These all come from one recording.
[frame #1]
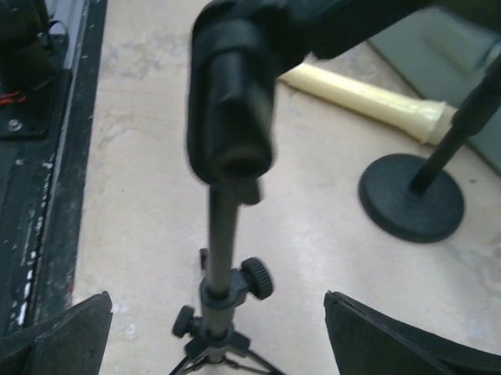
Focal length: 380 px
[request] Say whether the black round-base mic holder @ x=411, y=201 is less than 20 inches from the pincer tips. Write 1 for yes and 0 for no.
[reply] 1
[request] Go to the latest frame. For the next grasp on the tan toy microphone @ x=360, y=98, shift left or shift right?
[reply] Right.
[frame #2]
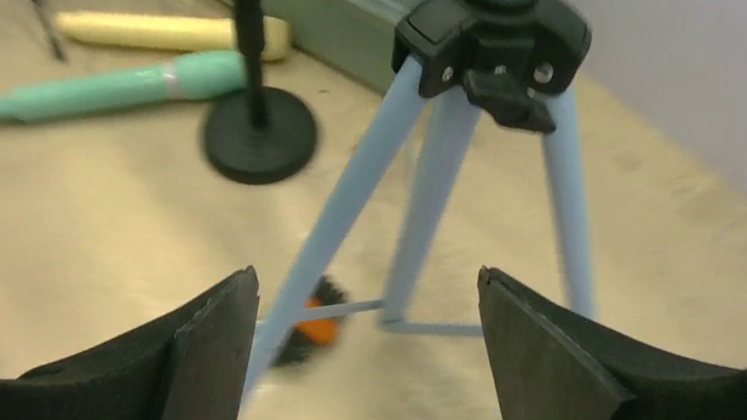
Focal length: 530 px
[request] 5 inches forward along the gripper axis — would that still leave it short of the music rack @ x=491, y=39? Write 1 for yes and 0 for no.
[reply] 0
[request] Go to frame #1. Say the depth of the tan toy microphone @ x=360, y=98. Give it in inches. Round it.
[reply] Around 18 inches.
